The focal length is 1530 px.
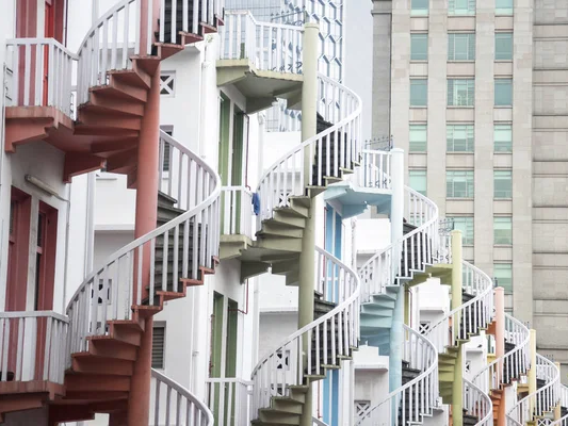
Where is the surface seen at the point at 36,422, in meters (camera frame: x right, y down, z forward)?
(-2.71, 2.30, 16.81)

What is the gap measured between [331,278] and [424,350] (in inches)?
311

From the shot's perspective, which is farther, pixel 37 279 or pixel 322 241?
pixel 322 241

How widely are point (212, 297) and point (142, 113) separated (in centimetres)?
633

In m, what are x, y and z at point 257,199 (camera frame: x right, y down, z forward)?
(-0.40, -0.20, 22.91)

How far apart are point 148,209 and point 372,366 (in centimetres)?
1898

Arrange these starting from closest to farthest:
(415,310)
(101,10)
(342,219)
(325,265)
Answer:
1. (101,10)
2. (325,265)
3. (342,219)
4. (415,310)

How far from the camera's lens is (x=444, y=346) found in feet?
118

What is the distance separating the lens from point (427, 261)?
31.7 metres

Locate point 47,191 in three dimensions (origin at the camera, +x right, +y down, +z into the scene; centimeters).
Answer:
(-259, -24, 1676)

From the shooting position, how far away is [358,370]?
34518 mm

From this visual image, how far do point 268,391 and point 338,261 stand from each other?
3212 mm

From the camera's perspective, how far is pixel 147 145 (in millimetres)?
16576

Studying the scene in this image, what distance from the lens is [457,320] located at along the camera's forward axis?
120ft

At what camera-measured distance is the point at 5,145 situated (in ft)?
49.9

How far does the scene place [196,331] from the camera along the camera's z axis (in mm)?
21777

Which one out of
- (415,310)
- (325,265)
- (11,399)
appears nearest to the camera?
(11,399)

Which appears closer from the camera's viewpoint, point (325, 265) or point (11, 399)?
point (11, 399)

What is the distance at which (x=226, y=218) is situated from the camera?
2241cm

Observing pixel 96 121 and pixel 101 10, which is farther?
pixel 101 10

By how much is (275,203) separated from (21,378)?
8252 mm

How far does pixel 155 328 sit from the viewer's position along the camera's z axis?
72.1 feet

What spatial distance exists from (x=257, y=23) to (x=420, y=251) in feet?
31.2
